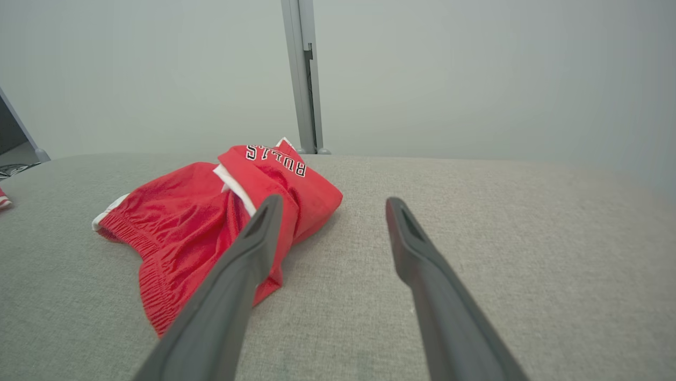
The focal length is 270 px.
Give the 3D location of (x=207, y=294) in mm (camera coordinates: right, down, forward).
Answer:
(-33, 26, 65)

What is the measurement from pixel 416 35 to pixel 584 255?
0.499 m

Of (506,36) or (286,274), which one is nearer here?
(286,274)

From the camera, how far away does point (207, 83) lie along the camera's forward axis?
66.0 cm

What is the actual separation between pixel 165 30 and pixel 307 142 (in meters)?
0.426

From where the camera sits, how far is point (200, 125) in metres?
0.725

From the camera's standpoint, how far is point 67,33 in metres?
0.633

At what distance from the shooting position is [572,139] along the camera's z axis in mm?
586

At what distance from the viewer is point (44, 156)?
885 mm

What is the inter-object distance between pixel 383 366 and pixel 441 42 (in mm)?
594

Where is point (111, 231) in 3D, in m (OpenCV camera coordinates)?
(-0.210, 0.038, 0.235)

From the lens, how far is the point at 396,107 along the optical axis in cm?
62.7

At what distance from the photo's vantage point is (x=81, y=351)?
0.171 meters

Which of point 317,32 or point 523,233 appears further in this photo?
point 317,32

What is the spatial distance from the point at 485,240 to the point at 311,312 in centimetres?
16.9

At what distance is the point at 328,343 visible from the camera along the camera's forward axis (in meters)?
0.171

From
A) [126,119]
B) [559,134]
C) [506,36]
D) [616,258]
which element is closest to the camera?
[616,258]

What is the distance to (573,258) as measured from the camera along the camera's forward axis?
0.724 ft

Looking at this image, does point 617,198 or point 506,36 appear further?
point 506,36

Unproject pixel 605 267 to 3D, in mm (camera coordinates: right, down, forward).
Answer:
(225, 65, 211)

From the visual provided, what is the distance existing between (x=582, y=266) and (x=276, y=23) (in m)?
0.656

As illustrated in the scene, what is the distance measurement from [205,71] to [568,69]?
0.817m

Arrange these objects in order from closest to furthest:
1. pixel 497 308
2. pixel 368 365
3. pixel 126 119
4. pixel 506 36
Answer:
1. pixel 368 365
2. pixel 497 308
3. pixel 506 36
4. pixel 126 119
